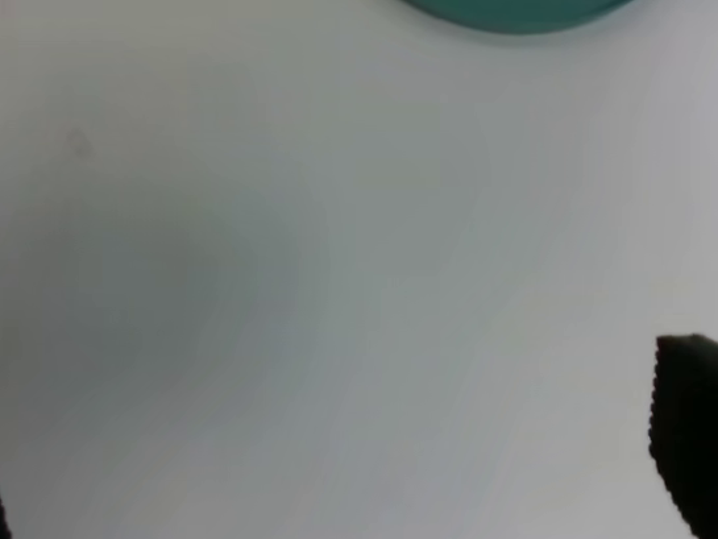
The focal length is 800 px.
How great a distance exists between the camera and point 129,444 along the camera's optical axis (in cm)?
35.6

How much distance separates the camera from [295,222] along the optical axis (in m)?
0.392

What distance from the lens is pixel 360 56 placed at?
0.422 m

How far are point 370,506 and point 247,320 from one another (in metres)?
0.101

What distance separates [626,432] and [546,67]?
0.191m

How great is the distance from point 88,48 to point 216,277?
0.142 meters

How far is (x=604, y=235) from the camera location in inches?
15.72

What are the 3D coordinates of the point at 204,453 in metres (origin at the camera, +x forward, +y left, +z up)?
(0.358, 0.068, -0.081)

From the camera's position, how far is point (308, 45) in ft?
1.385

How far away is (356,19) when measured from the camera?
428 mm

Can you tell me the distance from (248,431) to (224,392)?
2.1 cm

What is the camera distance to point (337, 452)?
0.361 m

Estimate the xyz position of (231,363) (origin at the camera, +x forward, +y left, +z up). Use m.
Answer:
(0.370, 0.059, -0.043)

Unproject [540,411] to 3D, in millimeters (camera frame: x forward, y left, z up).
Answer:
(372, -83, -65)

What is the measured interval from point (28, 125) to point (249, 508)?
0.705 feet

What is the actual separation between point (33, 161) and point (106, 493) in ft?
0.535

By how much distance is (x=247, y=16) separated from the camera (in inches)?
16.74

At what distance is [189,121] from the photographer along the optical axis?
1.328ft
